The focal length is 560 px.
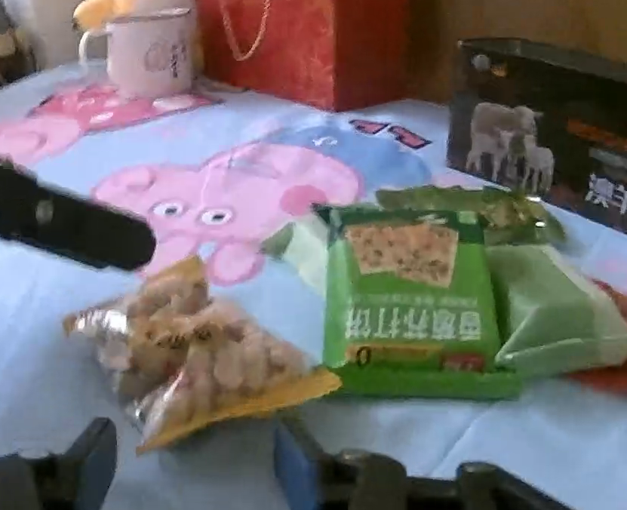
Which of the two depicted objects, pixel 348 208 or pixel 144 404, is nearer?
pixel 144 404

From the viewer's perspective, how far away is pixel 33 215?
0.137 metres

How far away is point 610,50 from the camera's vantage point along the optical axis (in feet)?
1.357

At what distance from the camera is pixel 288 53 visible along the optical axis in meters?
0.492

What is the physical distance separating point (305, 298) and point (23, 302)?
0.414ft

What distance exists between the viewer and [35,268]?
252 millimetres

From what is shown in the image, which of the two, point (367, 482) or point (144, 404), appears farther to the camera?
point (144, 404)

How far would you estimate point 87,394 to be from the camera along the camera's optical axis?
18.1 centimetres

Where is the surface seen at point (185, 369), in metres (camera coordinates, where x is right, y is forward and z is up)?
(-0.036, 0.154, -0.032)

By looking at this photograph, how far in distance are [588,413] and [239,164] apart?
26.0 centimetres

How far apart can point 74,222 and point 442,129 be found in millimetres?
352

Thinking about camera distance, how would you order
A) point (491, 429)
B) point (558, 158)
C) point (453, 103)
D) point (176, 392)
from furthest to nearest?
1. point (453, 103)
2. point (558, 158)
3. point (491, 429)
4. point (176, 392)

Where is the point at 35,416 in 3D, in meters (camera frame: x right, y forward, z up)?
(-0.095, 0.170, -0.055)

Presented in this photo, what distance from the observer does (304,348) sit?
204mm

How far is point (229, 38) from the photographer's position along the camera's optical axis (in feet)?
1.756

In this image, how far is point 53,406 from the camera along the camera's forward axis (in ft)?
0.573

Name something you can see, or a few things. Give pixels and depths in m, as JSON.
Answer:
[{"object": "black box", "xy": [599, 130], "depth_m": 0.284}, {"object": "green packets", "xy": [411, 296], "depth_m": 0.188}]
